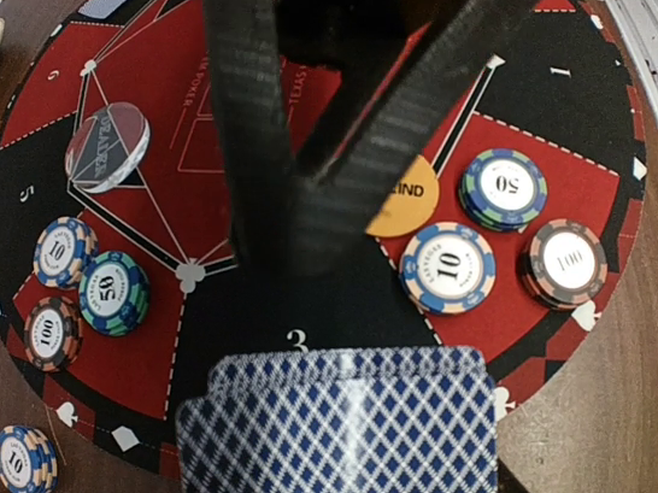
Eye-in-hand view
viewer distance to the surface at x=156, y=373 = 0.175m
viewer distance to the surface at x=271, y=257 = 0.061m
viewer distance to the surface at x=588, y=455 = 0.138m
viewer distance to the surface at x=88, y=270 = 0.187m
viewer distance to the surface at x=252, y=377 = 0.068m
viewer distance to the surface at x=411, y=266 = 0.166m
